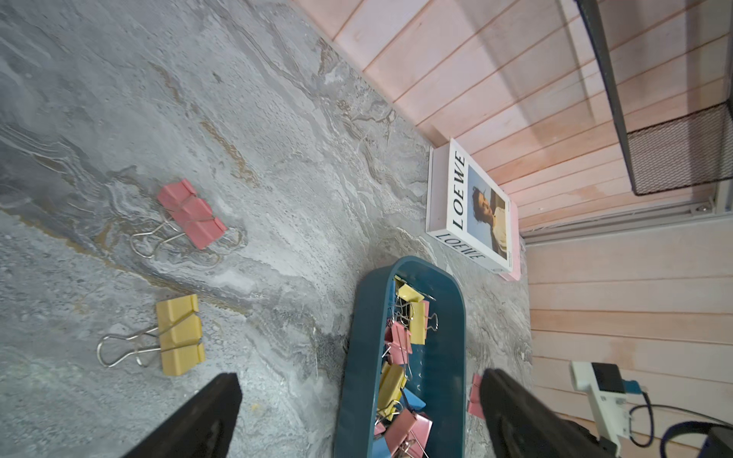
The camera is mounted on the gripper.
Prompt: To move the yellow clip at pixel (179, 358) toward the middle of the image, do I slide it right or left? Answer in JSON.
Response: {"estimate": "right"}

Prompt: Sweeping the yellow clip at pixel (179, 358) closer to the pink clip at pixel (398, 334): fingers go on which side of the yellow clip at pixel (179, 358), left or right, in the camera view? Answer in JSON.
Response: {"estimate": "left"}

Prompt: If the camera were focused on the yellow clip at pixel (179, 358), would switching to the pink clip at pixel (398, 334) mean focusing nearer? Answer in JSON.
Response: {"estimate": "no"}

